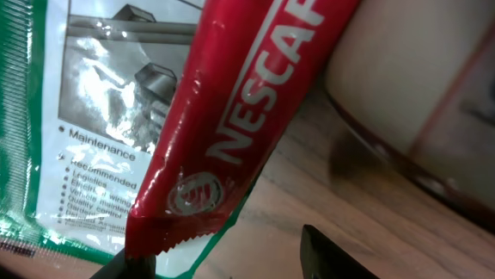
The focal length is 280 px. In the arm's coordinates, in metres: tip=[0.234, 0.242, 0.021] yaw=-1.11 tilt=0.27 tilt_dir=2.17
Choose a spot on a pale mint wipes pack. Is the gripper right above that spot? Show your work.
Pale mint wipes pack: at (67, 62)
Spot straight below the gripper: (241, 195)
Offset right in the picture ≈ -0.036 m
Offset up in the picture ≈ 0.063 m
Picture right, in the arm's axes = (cos(yaw), sin(yaw)) = (cos(-1.11), sin(-1.11)) = (0.445, -0.896)
Picture up, in the arm's axes = (-sin(yaw), cos(yaw)) = (0.896, 0.445)
Move = offset right × picture right + offset up × picture up = -0.036 × (0.445, -0.896) + 0.063 × (0.896, 0.445) = (0.040, 0.060) m
Target = tip + move = (0.234, 0.242) + (0.040, 0.060) = (0.274, 0.302) m
Length of the move = √(0.040² + 0.060²) = 0.072 m
Lined up (within 0.02 m)? 0.072 ≥ 0.02, so no
